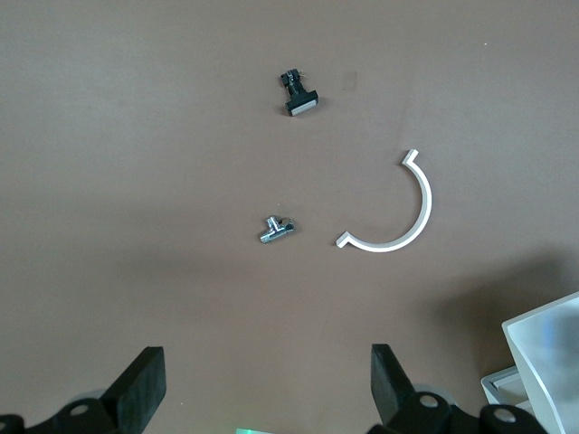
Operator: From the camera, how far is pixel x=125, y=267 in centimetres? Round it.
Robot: 60 centimetres from the camera.
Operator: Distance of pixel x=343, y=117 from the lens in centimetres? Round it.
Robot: Maybe 55 centimetres.
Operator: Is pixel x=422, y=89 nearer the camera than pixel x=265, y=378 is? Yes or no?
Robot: yes
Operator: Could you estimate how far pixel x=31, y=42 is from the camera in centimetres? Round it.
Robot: Roughly 55 centimetres.
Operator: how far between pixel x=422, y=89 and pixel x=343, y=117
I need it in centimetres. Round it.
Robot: About 13 centimetres apart.
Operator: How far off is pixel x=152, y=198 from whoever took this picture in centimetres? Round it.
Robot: Around 58 centimetres.
